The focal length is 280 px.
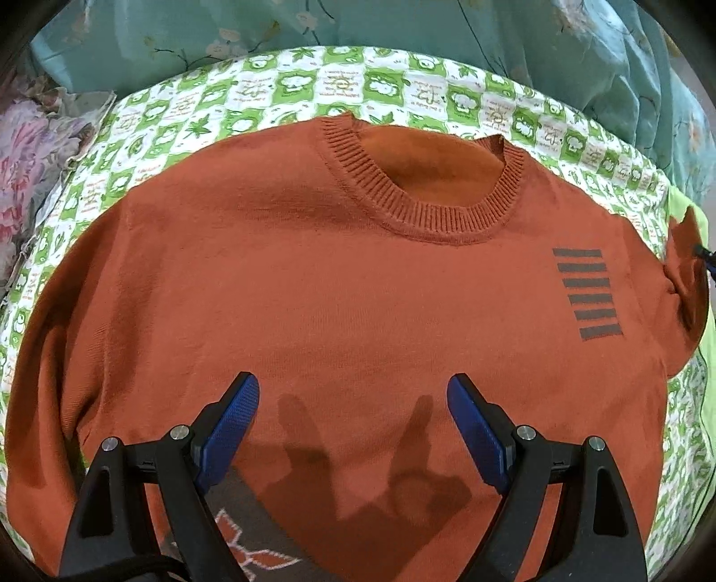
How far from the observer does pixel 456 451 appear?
127 mm

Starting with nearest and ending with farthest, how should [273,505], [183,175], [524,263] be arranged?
[273,505] < [183,175] < [524,263]

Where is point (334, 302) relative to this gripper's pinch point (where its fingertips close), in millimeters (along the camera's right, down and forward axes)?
(-10, -34, 23)

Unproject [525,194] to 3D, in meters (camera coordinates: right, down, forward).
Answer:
(0.150, -0.093, 0.193)

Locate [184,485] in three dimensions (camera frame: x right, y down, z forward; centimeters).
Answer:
(-4.3, 4.7, 4.9)

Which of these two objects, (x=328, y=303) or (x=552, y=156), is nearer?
(x=328, y=303)

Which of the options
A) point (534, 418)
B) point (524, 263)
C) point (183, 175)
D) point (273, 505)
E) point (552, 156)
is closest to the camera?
point (273, 505)

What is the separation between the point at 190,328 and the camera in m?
0.14

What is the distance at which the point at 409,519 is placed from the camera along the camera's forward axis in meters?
0.11

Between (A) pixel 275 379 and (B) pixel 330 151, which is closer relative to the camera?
(A) pixel 275 379

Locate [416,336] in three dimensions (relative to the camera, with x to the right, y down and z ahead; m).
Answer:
(0.036, 0.020, 0.151)

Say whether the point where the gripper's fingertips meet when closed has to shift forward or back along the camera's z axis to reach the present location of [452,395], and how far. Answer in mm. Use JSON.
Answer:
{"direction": "back", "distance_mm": 21}

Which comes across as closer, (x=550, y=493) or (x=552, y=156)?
(x=550, y=493)

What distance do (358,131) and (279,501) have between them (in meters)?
0.23

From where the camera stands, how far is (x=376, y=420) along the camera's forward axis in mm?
131

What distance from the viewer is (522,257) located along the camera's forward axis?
181 millimetres

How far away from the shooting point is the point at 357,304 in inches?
6.08

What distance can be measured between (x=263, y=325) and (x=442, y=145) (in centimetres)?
17.3

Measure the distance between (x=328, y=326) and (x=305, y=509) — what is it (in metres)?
0.10

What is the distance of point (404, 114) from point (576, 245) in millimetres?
193

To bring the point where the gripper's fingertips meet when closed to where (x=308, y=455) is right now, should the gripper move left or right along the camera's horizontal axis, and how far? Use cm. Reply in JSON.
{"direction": "left", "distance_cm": 2.1}

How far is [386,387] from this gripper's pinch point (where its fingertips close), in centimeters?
2.2

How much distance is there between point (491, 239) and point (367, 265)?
0.332 feet

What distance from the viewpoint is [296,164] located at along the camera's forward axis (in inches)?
6.33

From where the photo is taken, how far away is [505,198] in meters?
0.19

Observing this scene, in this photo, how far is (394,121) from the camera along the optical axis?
192 millimetres

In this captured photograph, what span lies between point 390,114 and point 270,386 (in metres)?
0.22
